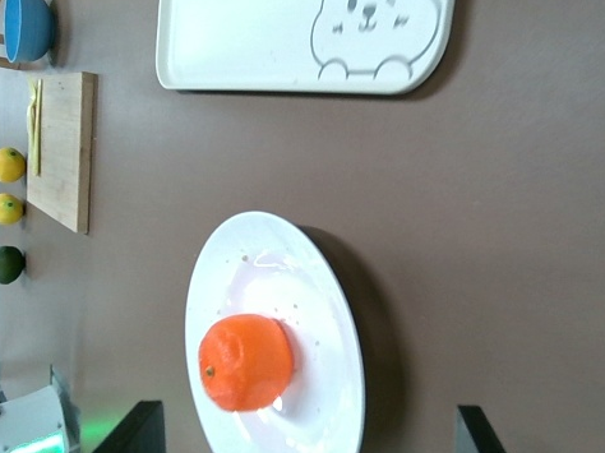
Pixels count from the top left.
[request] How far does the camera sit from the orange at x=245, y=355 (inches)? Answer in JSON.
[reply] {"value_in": 13.7}
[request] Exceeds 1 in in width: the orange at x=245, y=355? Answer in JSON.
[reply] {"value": true}
